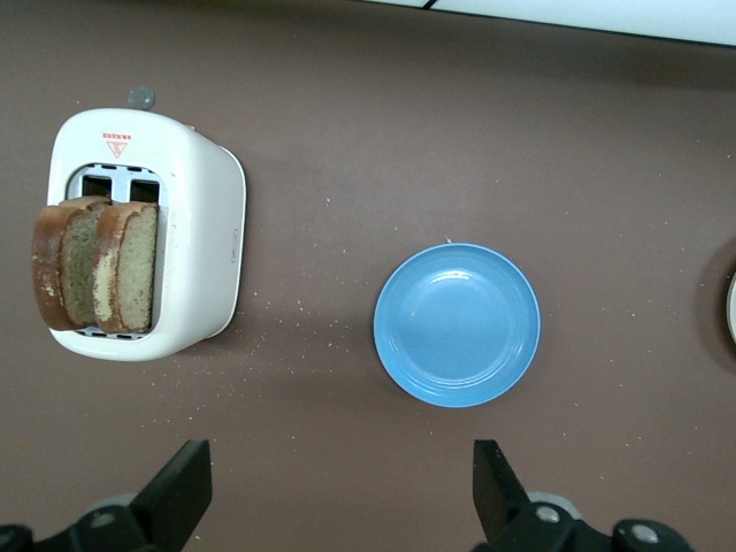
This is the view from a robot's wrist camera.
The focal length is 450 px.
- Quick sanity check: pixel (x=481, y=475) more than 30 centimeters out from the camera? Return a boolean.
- False
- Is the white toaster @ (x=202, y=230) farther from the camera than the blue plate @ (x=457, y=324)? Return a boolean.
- False
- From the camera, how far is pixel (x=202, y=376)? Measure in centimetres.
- Approximately 55.6 centimeters.
